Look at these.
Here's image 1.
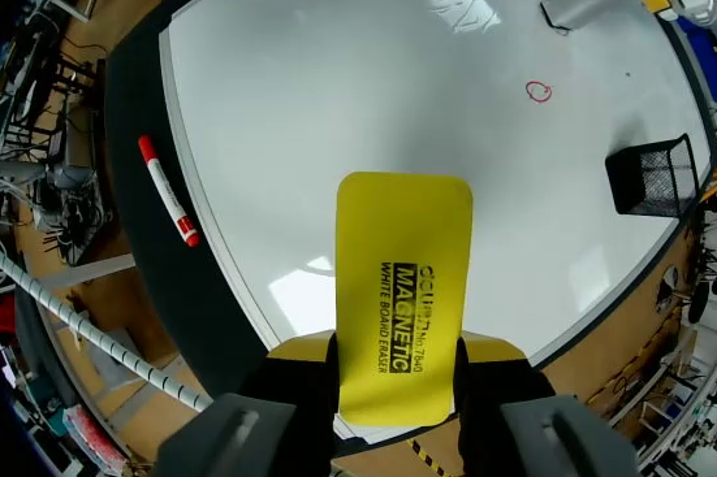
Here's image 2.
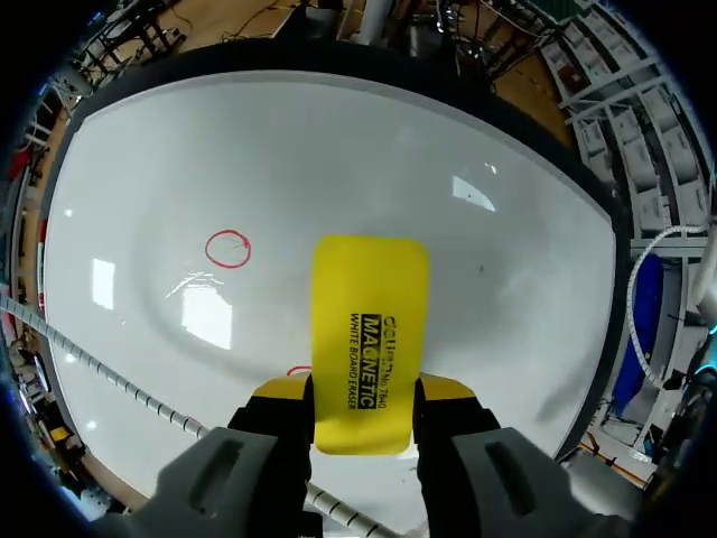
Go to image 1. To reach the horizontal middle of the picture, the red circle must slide left.
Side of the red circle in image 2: left.
